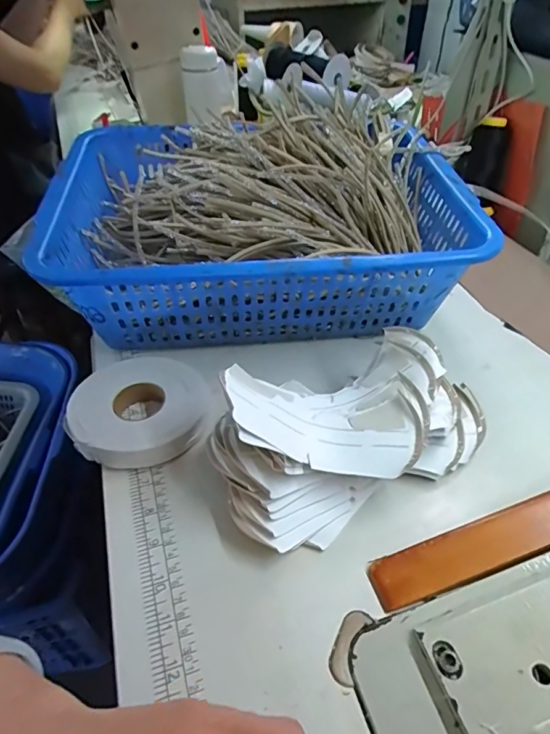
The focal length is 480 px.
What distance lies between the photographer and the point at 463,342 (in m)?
0.481

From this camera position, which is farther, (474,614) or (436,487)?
(436,487)

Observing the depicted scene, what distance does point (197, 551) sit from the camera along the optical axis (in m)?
0.320

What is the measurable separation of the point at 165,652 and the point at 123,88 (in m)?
1.336

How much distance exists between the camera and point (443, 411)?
0.350m

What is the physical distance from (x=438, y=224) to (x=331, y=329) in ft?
0.506

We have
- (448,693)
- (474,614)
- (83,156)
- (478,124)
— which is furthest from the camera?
(478,124)

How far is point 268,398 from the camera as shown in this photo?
342mm

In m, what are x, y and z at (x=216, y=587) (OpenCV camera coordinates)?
(-0.037, 0.139, 0.303)

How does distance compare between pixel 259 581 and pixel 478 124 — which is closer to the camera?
pixel 259 581

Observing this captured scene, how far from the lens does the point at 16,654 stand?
232mm

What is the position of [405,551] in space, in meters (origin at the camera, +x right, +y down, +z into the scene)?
(0.085, 0.120, 0.313)

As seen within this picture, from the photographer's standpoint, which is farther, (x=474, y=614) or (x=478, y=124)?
(x=478, y=124)

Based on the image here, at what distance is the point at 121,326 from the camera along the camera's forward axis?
0.429m

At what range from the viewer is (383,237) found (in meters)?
0.471

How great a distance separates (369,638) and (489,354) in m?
0.301

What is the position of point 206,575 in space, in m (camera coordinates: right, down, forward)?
(-0.044, 0.134, 0.308)

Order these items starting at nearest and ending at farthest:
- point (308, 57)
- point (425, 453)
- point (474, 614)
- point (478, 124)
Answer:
point (474, 614)
point (425, 453)
point (478, 124)
point (308, 57)

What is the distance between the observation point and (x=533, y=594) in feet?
0.902

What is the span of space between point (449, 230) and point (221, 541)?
356 millimetres

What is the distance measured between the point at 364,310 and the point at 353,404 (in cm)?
11.9

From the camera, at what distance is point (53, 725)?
190mm

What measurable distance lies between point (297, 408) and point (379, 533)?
10.3 centimetres
